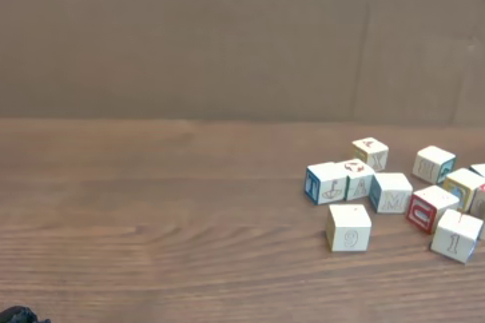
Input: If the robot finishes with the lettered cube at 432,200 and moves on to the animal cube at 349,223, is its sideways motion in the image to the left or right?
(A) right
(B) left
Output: (B)
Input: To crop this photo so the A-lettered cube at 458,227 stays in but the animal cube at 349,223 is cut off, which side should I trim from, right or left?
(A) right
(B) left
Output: (B)
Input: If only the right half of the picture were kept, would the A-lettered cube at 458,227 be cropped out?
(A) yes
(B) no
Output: (B)
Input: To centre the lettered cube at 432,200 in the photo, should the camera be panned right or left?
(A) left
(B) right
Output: (B)
